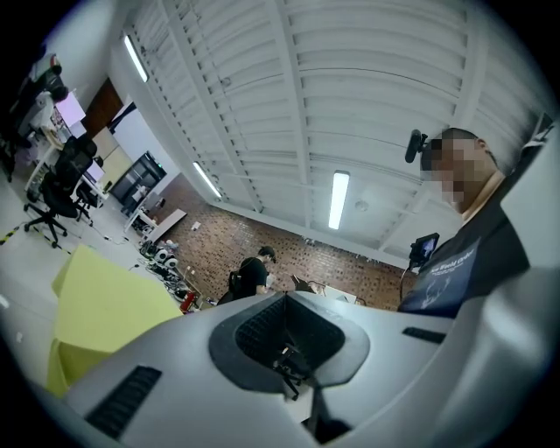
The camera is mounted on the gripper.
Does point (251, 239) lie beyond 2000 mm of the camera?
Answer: Yes
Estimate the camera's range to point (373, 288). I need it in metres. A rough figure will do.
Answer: Close to 2.13 m.
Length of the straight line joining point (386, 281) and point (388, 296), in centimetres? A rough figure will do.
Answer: Roughly 30 cm in a straight line.
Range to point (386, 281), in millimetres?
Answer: Maybe 2133 mm.
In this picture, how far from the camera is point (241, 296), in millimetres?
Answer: 1441 mm.
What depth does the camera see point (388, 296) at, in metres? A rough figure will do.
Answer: Point (388, 296) sits about 1.97 m away.
